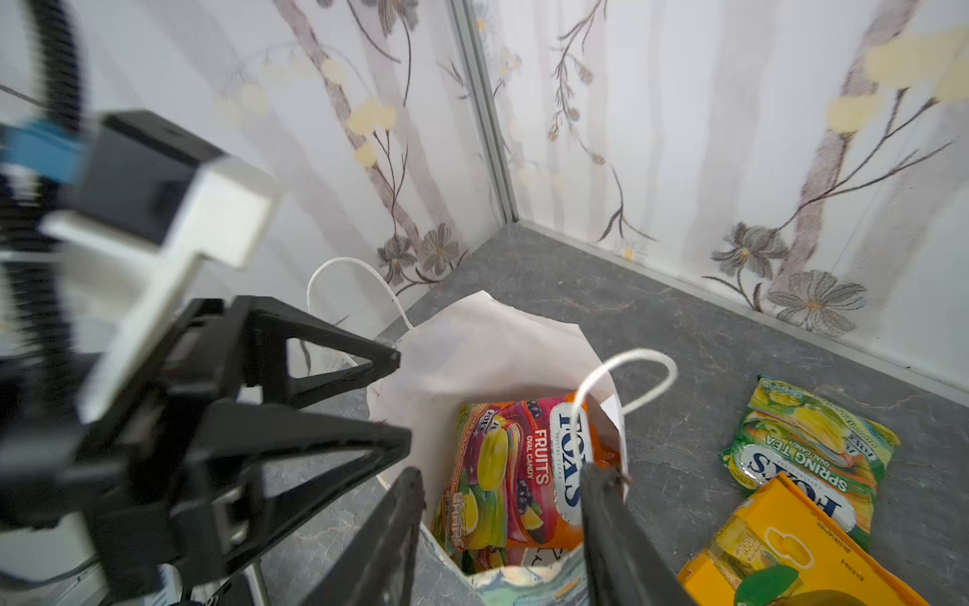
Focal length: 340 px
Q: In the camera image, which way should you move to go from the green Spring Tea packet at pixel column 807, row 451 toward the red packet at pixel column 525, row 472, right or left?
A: left
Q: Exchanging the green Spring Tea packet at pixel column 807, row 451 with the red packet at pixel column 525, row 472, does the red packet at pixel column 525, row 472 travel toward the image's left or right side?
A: right
